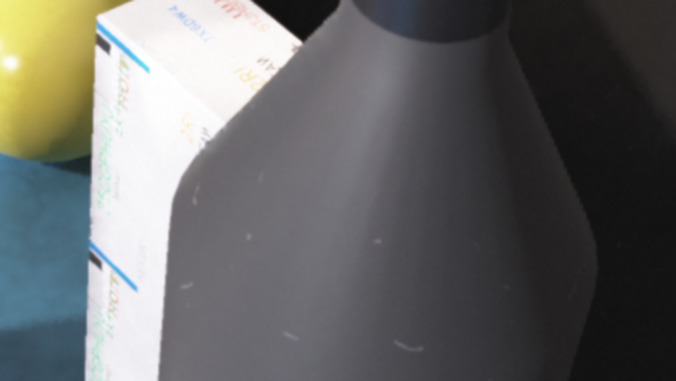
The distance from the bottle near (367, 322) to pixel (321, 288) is 1.1 centimeters.
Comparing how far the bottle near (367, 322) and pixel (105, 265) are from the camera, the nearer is the bottle near (367, 322).
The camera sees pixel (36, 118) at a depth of 69.4 centimeters.
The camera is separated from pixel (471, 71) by 35.1 centimeters.
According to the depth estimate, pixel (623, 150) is 107.6 centimeters from the camera.
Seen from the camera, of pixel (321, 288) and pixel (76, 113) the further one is pixel (76, 113).
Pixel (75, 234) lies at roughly 71.2 centimeters from the camera.
